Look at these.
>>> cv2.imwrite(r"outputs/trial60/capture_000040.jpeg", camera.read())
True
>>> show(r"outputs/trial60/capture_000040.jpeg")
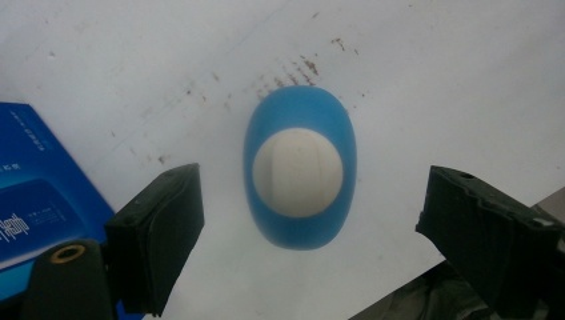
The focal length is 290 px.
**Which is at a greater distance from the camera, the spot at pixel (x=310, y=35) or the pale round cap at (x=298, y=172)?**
The spot at pixel (x=310, y=35)

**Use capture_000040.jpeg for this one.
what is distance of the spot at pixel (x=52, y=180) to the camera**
27.0 cm

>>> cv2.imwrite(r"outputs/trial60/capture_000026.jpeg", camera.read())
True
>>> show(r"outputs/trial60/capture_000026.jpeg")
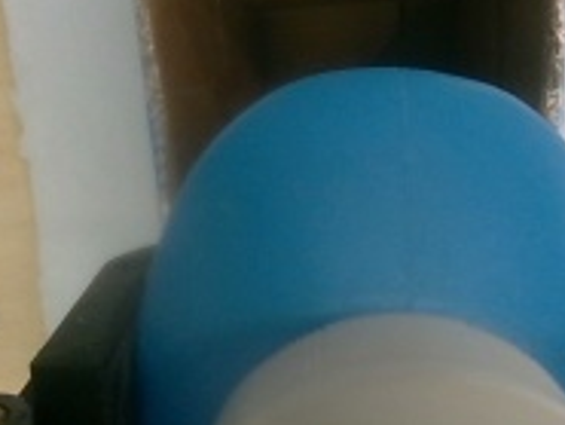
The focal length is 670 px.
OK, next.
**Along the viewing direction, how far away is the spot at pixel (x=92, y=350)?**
7.6 cm

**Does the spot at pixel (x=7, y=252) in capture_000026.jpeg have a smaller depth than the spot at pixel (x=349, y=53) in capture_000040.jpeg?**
No

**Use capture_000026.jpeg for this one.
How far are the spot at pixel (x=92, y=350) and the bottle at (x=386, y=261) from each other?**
3.5 cm

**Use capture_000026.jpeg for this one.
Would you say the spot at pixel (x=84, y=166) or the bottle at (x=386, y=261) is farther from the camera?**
The spot at pixel (x=84, y=166)

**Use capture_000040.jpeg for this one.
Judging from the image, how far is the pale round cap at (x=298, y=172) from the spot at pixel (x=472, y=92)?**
26.0 cm

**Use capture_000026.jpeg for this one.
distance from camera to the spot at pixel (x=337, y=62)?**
32.4 cm

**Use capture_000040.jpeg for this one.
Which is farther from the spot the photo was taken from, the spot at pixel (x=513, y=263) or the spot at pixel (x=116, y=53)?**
The spot at pixel (x=116, y=53)

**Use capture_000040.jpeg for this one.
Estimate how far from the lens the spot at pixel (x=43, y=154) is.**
27.9 cm

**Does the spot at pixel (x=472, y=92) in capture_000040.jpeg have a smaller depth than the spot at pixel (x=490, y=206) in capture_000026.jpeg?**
No

